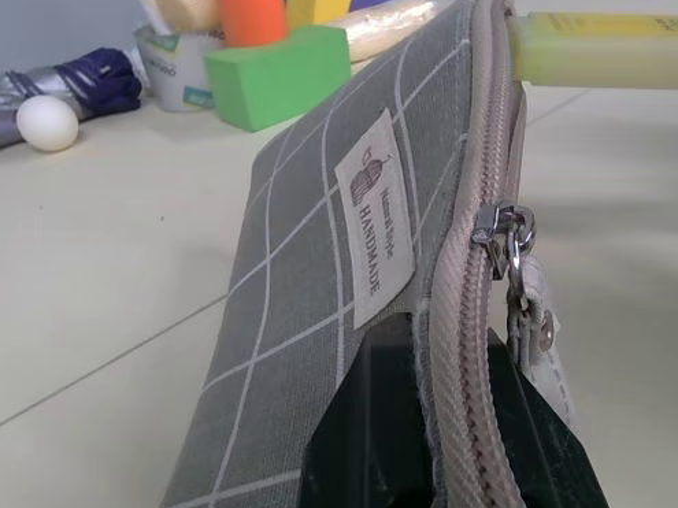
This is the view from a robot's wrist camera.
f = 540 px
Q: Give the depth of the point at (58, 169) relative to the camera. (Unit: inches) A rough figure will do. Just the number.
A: 16
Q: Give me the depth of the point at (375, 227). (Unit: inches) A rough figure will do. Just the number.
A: 5
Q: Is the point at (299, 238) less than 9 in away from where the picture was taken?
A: yes
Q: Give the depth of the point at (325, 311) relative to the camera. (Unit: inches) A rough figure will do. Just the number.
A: 5
